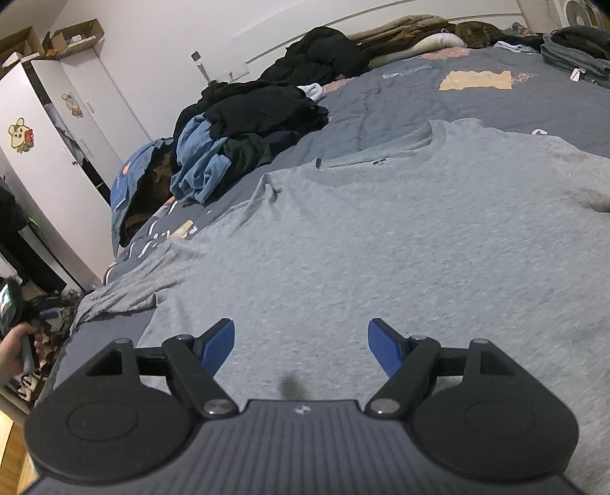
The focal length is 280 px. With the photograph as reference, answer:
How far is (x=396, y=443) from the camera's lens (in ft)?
0.144

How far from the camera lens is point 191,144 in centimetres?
56.2

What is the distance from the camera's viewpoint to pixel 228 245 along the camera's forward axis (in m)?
0.331

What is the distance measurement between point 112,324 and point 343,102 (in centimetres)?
73.9

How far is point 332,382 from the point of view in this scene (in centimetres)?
16.0

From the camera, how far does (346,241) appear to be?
9.96 inches

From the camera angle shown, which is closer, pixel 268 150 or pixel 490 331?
pixel 490 331

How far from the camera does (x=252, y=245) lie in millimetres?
311

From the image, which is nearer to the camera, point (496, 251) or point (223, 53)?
point (496, 251)

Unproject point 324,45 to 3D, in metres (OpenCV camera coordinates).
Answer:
(0.096, -0.921, 0.985)

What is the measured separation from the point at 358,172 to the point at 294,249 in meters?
0.137

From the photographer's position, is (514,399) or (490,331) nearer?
(514,399)

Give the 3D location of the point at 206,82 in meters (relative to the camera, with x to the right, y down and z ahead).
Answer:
(-0.652, -1.180, 1.586)

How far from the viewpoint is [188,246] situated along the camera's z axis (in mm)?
365

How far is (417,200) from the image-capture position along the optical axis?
0.815 ft

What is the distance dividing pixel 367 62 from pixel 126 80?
1.872m

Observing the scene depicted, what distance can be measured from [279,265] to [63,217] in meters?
1.742

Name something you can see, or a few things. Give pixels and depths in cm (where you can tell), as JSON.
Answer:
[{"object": "light grey T-shirt", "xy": [381, 229], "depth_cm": 24.3}, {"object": "white wardrobe", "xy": [50, 152]}, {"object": "dark grey bed cover", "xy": [419, 95], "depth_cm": 50.4}]
